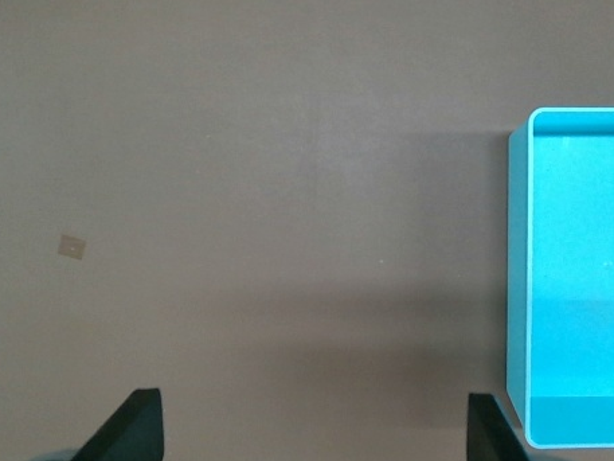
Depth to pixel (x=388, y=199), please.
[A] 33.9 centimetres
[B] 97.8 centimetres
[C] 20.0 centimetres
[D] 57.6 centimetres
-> D
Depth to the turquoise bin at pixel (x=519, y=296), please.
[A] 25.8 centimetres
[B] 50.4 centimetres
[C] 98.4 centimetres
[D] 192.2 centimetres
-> B
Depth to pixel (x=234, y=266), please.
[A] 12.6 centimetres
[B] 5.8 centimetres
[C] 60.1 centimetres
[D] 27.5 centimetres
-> C
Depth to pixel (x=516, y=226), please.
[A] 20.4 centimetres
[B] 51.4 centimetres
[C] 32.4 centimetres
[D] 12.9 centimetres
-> B
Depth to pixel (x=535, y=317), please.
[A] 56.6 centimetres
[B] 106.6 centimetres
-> A
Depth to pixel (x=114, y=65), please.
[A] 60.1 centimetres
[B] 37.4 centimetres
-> A
